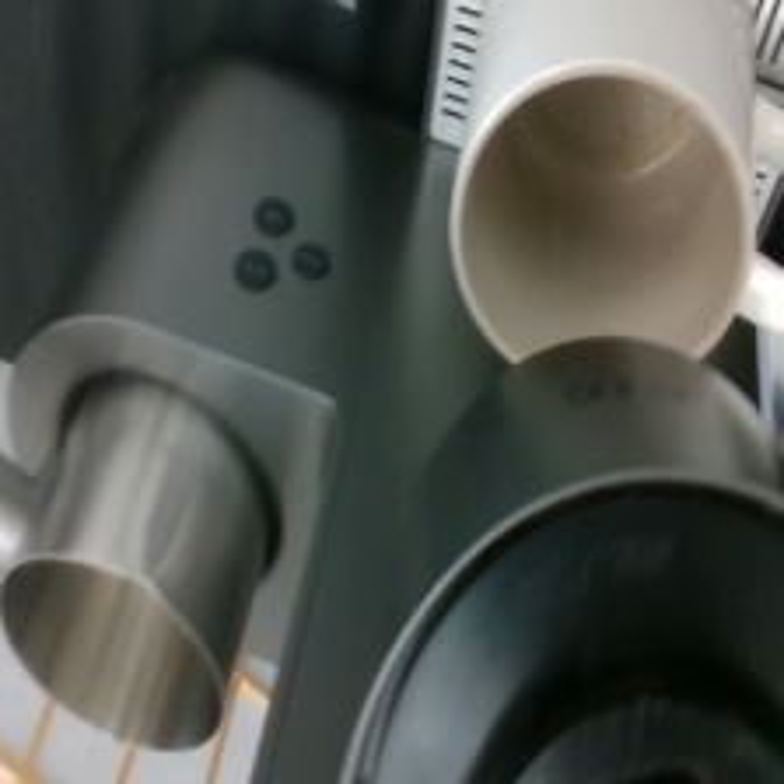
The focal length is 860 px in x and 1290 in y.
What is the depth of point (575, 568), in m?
0.14
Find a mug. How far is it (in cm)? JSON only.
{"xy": [603, 187], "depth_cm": 35.5}
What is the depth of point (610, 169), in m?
0.36
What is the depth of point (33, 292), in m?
0.53
